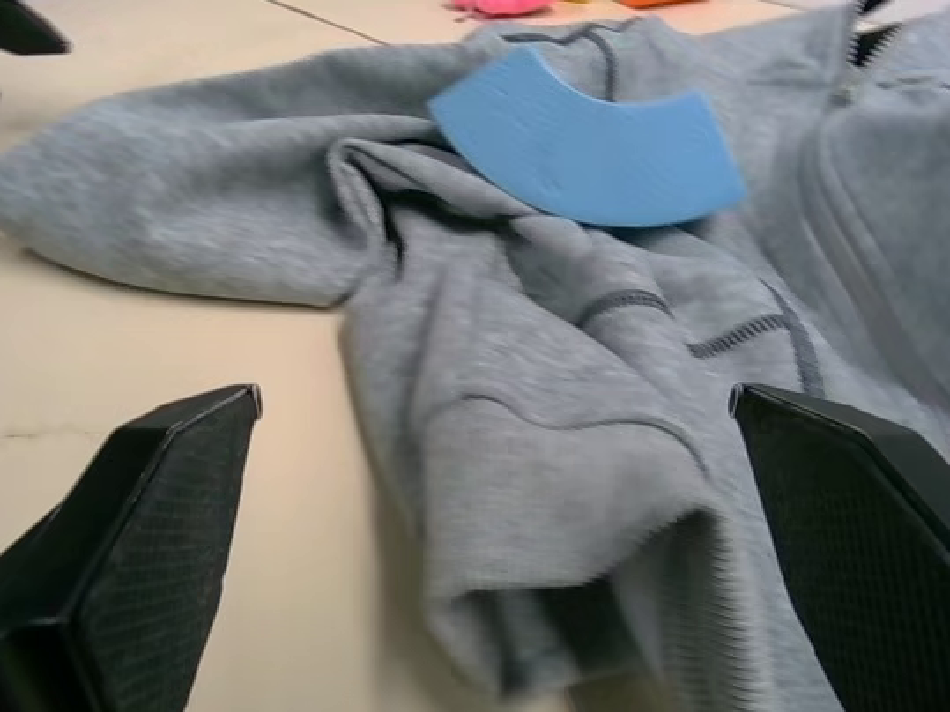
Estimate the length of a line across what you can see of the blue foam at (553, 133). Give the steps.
Actual span: about 13.6 cm
Opposite edges: (431, 101), (744, 185)
Span in the image = sqrt((744 - 431)^2 + (185 - 101)^2) = 324 px
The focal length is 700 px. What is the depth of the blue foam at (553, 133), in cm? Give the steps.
Distance = focal length * actual span / span in the image = 700 * 13.6 / 324 = 29.4 cm
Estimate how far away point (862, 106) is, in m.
0.318
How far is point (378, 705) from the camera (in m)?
0.155
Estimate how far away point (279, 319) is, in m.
0.267
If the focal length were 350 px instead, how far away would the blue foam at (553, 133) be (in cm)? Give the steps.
Distance = focal length * actual span / span in the image = 350 * 13.6 / 324 = 14.7 cm
